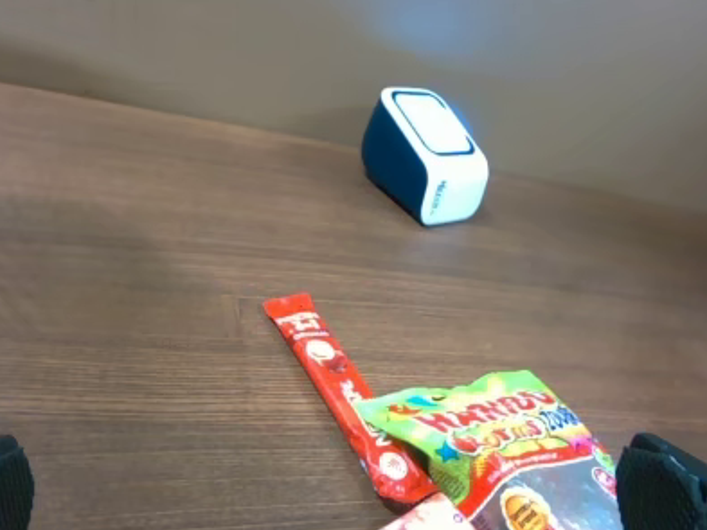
**Question:** Tell me if the spot at pixel x=366, y=286 is farther away than the spot at pixel x=250, y=90.
**Answer:** no

**Question:** Nearer to camera: the spot at pixel x=565, y=234, or the spot at pixel x=596, y=141?
**Answer:** spot at pixel x=565, y=234

**Question:** Which one is deeper in the image, the spot at pixel x=682, y=35 or the spot at pixel x=670, y=151?
**Answer:** spot at pixel x=670, y=151

**Question:** Checking: how far is the spot at pixel x=529, y=369 from my camera right now, in inches? Just the number.
**Answer:** 16.5

**Question:** Please determine how far apart the spot at pixel x=250, y=90 and the spot at pixel x=565, y=234 are. Give it in inches. Just the number.
**Answer:** 14.4

